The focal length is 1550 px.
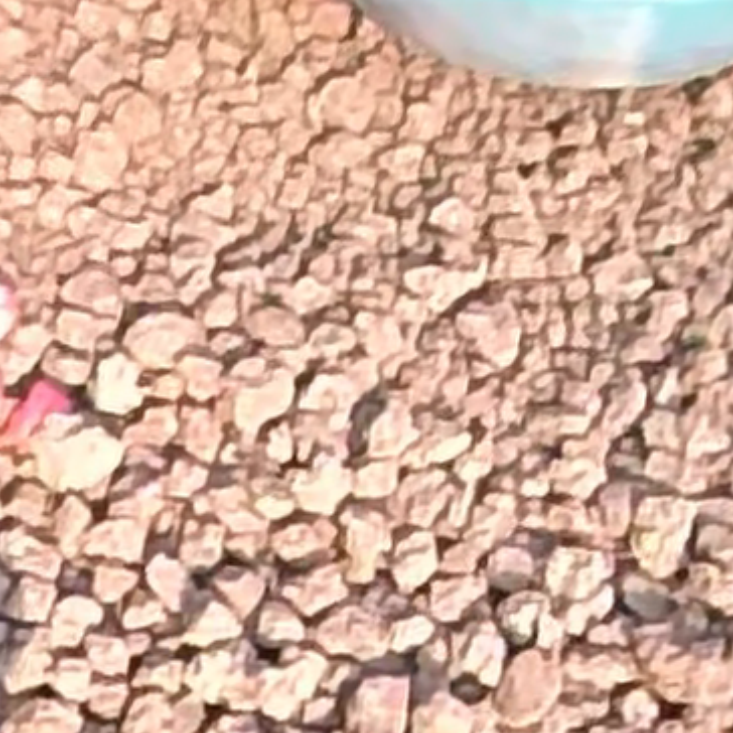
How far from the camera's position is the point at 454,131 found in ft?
2.077

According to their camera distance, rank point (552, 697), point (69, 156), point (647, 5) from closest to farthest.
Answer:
point (552, 697) → point (647, 5) → point (69, 156)

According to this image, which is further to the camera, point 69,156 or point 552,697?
point 69,156

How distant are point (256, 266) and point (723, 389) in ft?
0.571

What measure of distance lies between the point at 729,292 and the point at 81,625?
0.268 m

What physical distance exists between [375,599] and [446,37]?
8.55 inches

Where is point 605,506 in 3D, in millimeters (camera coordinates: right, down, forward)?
(79, 46, 528)

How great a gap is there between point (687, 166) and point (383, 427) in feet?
0.594

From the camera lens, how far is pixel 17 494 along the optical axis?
1.700 feet

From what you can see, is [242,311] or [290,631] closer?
[290,631]

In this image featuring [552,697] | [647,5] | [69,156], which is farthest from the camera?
[69,156]

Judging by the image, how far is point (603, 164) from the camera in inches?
24.55

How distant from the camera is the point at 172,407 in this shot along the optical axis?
541mm

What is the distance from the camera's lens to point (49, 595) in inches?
19.62

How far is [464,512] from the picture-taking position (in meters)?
0.528

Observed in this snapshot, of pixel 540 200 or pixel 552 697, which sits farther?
pixel 540 200

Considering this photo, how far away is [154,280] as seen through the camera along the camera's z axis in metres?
0.576

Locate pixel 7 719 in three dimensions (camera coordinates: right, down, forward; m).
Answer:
(-0.111, 0.108, 0.477)

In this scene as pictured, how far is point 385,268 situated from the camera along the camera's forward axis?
1.915ft

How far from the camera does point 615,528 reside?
0.524 meters

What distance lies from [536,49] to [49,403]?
225 millimetres

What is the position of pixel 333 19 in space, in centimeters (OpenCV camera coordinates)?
(-1.4, -15.3, 67.4)

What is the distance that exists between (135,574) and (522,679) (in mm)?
127
